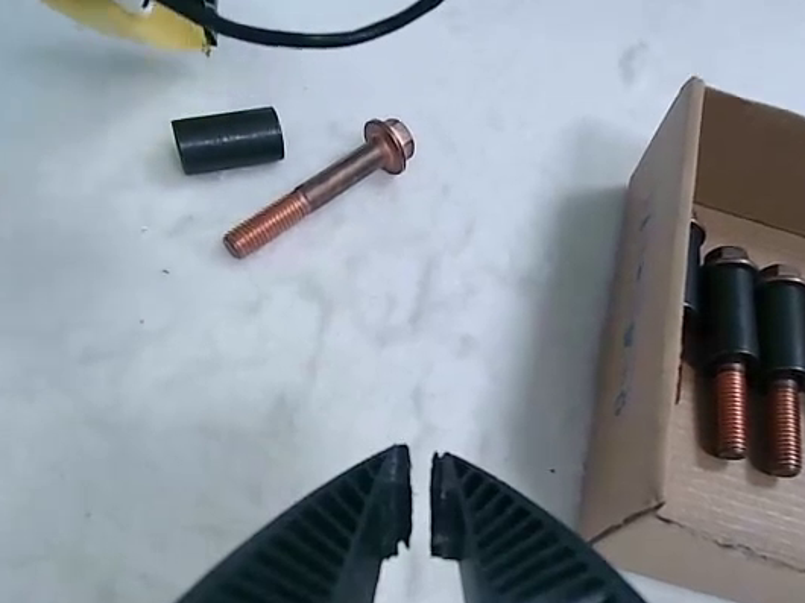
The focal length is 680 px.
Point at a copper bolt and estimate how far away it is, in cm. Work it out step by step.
Position in the image: (385, 151)
Edges: (248, 254), (407, 129)
Size in pixels = sqrt((407 - 248)^2 + (254 - 129)^2) = 202 px
Physical size: about 7.5 cm
Distance = focal length * physical size / size in pixels = 680 * 7.5 / 202 = 25.2 cm
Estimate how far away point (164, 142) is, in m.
0.250
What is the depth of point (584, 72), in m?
0.309
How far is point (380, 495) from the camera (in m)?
0.121
